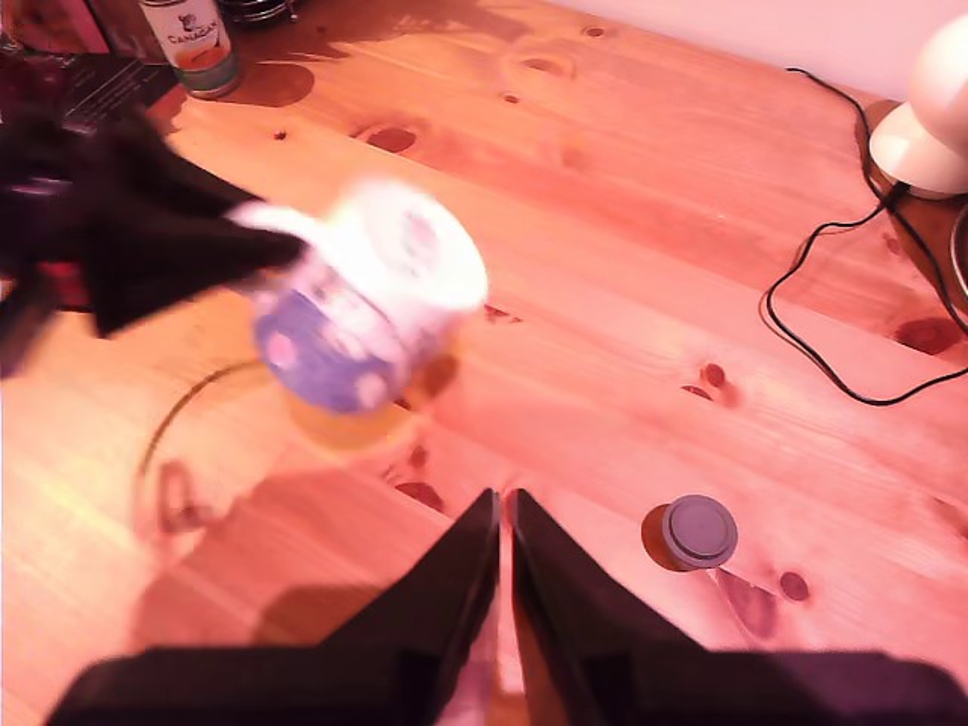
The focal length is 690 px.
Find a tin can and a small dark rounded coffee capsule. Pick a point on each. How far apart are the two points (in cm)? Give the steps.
Tin can: pixel (189, 29), depth ≈ 54.3 cm
Small dark rounded coffee capsule: pixel (701, 533), depth ≈ 34.1 cm
Gap across the image ≈ 48.6 cm
Depth gap = 54.3 - 34.1 = 20.2 cm
Total distance = √(gap across the image² + depth gap²) = √(48.6² + 20.2²) = 52.6 cm
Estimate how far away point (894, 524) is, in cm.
37.5
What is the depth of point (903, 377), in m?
0.42
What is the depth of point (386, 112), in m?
0.57
